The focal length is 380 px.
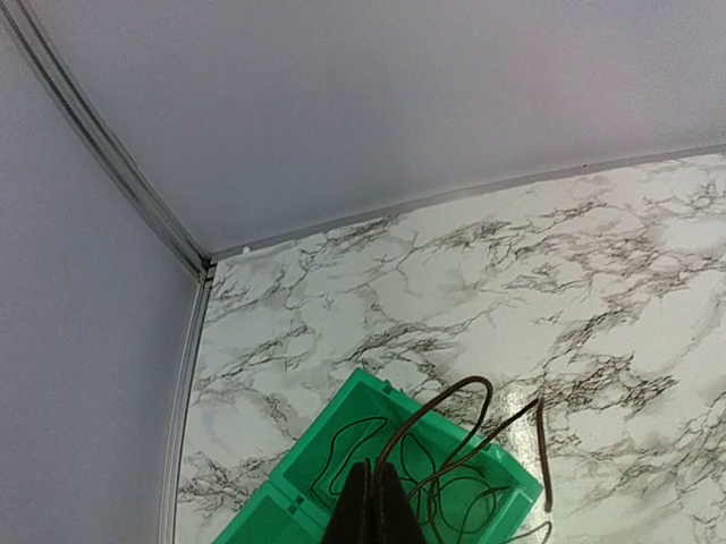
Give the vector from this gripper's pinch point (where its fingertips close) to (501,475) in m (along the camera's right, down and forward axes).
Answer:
(0.100, 0.097, 0.163)

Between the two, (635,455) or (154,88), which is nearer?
(635,455)

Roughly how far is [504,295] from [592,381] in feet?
0.447

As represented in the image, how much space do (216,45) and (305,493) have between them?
1.510 ft

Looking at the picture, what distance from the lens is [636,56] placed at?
361 mm

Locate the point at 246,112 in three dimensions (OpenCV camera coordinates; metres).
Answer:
(-0.153, -0.207, 0.429)

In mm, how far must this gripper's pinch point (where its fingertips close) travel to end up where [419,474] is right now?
255

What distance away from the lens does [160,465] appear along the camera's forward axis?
1.362 feet

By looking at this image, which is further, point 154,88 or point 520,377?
point 154,88

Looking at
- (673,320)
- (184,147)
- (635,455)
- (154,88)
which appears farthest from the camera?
(184,147)

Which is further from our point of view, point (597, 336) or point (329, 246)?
point (329, 246)

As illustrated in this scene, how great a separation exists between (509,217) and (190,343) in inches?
19.01

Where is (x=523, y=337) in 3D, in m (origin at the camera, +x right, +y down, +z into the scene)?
(0.157, 0.059, 0.369)

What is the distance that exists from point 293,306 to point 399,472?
248 millimetres

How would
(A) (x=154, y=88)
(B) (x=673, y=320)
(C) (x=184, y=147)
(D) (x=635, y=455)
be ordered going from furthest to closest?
(C) (x=184, y=147) → (A) (x=154, y=88) → (B) (x=673, y=320) → (D) (x=635, y=455)

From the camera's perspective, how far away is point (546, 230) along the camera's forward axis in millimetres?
442

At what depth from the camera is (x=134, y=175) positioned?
1.547 ft

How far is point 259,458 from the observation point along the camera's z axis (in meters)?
0.364

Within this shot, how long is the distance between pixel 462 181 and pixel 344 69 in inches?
9.17

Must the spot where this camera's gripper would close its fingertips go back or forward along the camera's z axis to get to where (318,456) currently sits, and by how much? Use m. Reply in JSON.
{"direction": "forward", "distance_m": 0.205}

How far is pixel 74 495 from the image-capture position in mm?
277

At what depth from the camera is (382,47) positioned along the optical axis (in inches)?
14.83

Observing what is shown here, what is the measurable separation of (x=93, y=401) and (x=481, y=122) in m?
0.591

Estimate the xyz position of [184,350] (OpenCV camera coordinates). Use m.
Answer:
(-0.279, 0.107, 0.523)

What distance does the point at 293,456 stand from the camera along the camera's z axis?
0.278 m

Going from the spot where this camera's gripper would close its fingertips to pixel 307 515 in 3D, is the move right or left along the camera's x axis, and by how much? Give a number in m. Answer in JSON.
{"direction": "left", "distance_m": 0.047}

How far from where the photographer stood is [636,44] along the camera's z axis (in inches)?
13.76
